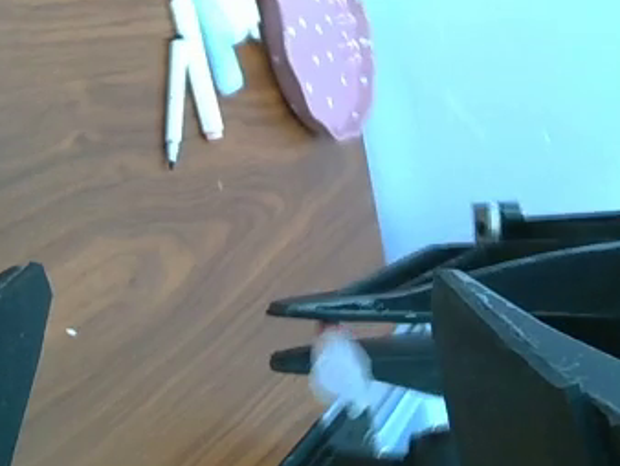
Q1. Please report the distance between the lens and the point at x=499, y=395. I need it in cm.
A1. 11.0 cm.

Q2. I'm wondering how far the point at x=285, y=133 is from the point at x=171, y=153. I need it in cm.
A2. 16.0 cm.

Q3. The point at x=312, y=428 or the point at x=470, y=391, farther from camera?
A3. The point at x=312, y=428.

Q4. i need the depth for the point at x=167, y=57
I need it in cm.
A4. 44.2 cm.

